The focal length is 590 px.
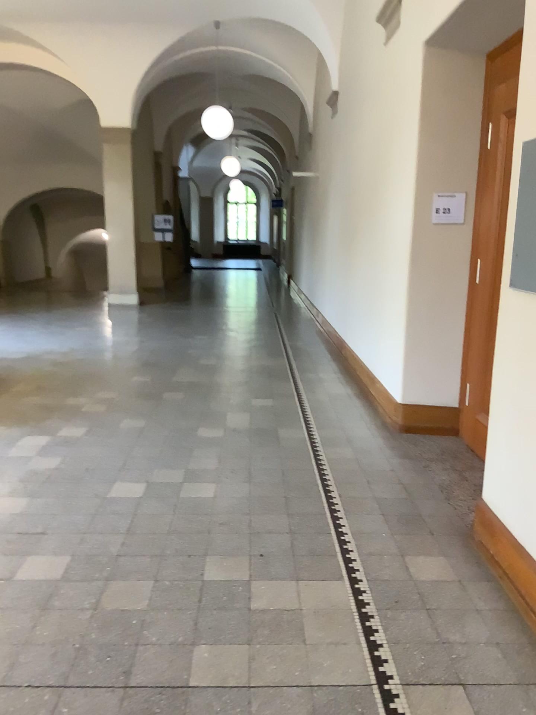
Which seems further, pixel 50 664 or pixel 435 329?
pixel 435 329

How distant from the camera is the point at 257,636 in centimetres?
214

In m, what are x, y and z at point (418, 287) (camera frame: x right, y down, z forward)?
(1.10, -0.45, 4.28)

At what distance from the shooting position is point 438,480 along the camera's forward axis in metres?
3.52

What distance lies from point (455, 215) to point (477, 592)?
262 centimetres

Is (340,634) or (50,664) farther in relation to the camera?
(340,634)

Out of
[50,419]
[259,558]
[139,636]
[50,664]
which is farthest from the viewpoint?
[50,419]

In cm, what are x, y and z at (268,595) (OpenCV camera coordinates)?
(0, 99, 239)

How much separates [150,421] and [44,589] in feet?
6.82

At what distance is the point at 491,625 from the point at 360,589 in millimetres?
508

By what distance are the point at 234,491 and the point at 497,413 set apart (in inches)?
58.3

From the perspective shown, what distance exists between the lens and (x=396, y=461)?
382 centimetres

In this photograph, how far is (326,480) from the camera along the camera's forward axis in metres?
3.50

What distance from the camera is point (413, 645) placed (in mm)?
2115

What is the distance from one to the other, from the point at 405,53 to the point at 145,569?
3.76 metres

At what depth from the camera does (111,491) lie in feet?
10.8

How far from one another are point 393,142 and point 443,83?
597 millimetres

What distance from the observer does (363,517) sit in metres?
3.07

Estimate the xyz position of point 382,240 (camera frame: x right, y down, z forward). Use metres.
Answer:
(0.92, -0.87, 4.73)

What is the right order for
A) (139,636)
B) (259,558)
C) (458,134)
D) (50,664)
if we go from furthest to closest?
(458,134)
(259,558)
(139,636)
(50,664)

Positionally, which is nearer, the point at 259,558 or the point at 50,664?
the point at 50,664

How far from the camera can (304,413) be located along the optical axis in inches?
183

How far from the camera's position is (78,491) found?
329 cm
